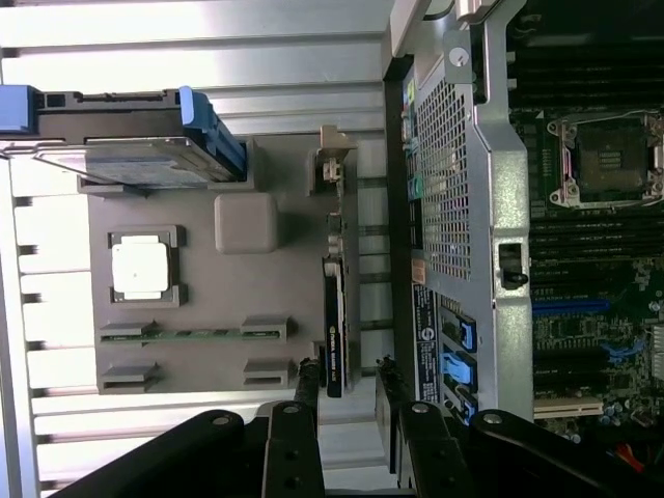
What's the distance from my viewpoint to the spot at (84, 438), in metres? 0.344 metres.
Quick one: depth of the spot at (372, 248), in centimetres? 34.2 centimetres.
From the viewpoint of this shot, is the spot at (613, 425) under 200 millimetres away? No.
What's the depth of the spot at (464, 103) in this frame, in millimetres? 196 millimetres.
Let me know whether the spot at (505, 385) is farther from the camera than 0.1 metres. Yes.
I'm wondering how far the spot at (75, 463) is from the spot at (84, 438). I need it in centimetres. 2.3 centimetres.
